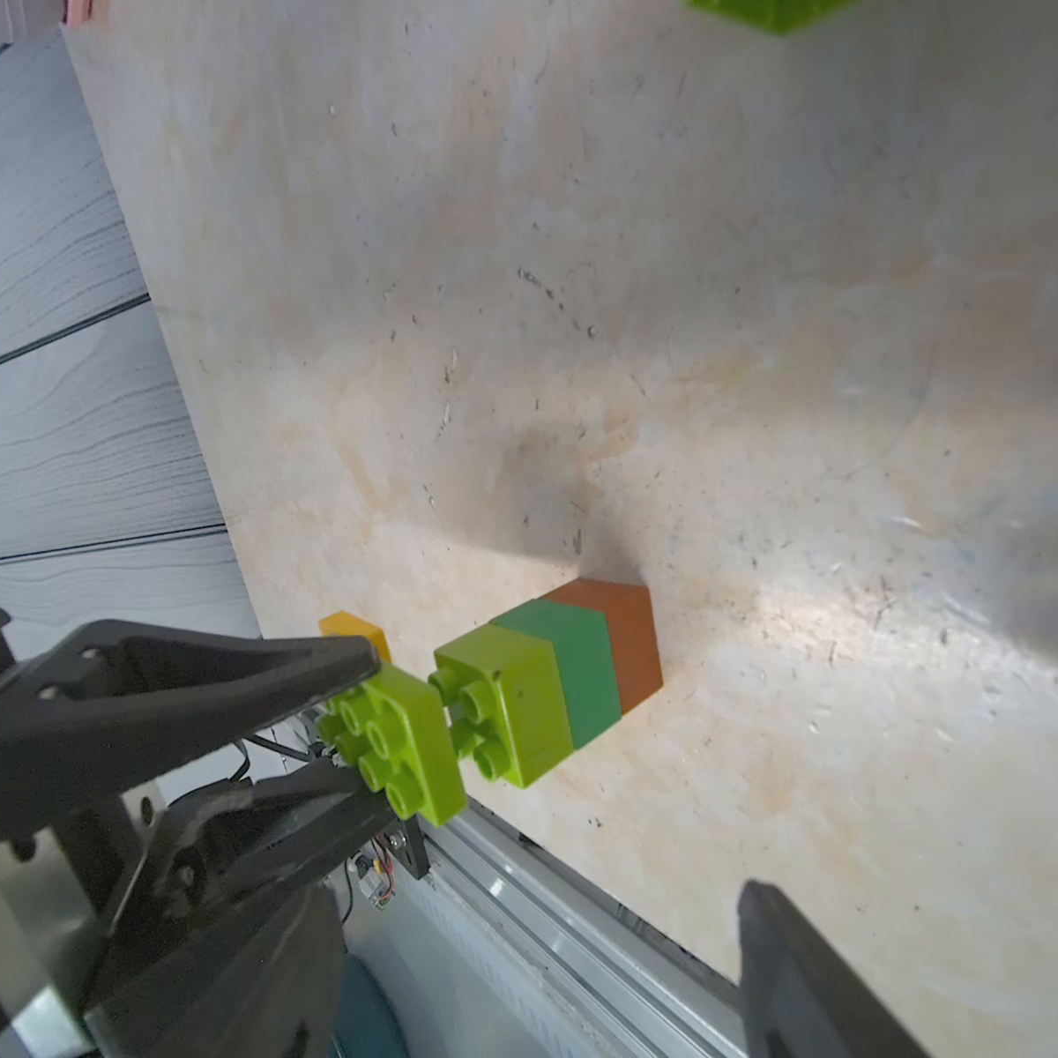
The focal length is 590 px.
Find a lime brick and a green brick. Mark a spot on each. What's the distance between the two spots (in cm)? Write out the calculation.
Lime brick: at (384, 725), depth ~ 13.4 cm
Green brick: at (495, 666), depth ~ 14.6 cm
Offset in the image plane ~ 2.6 cm
Depth offset = 14.6 - 13.4 = 1.2 cm
Total distance = sqrt(offset in the image plane**2 + depth offset**2) = sqrt(2.6**2 + 1.2**2) = 2.9 cm
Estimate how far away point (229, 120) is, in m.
0.292
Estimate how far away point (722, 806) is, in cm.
17.9
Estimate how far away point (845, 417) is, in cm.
11.7
